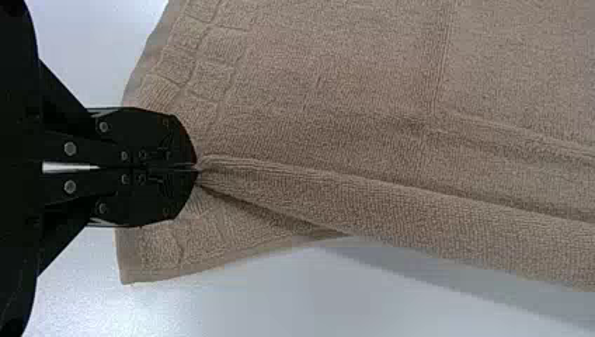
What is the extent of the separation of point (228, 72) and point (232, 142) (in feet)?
0.203

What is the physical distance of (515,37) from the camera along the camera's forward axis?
23.9 centimetres

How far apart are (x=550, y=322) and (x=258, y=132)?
22.7 centimetres

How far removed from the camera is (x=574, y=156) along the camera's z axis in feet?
0.675

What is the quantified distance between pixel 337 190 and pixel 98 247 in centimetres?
16.9

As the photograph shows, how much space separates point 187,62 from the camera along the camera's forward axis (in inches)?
9.62

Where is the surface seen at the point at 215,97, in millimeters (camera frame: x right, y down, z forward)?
(-63, -53, 232)

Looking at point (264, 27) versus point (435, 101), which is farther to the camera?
point (264, 27)

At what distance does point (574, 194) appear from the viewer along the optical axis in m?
0.200

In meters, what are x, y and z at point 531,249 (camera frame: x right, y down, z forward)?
(0.142, 0.050, 0.183)

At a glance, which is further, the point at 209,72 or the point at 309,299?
the point at 209,72

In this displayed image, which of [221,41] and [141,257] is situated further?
[221,41]

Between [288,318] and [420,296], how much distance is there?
0.283ft

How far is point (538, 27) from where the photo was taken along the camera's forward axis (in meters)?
0.241

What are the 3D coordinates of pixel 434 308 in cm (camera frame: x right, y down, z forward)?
(8.8, 9.1, 19.4)

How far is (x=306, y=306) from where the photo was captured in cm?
19.6

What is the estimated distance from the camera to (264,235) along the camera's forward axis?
206 millimetres

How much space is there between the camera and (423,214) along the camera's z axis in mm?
191

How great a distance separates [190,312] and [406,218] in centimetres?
15.2

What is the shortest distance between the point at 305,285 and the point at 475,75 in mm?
197

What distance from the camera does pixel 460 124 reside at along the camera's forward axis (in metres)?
0.214
